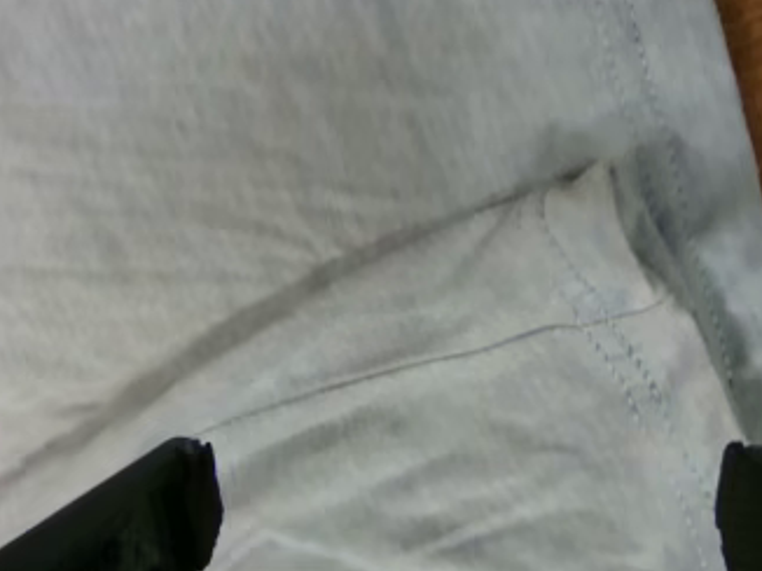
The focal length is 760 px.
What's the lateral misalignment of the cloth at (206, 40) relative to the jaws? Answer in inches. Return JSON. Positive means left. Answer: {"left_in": 2.4}
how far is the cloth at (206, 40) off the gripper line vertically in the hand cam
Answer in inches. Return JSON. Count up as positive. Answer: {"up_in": 1.3}
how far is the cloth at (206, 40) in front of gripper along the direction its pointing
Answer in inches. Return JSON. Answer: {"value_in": 3.9}
